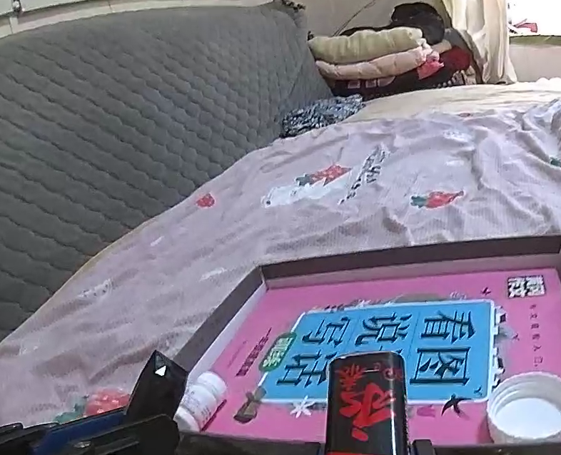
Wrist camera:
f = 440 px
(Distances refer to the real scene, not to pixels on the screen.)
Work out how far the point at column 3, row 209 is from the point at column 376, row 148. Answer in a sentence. From the point at column 3, row 209 to the point at column 376, row 148 it is 71.8 cm.
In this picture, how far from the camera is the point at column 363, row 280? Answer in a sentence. The range from the camera to the point at column 363, row 280 is 40.7 cm.
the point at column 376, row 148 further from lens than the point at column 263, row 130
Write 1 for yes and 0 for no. 0
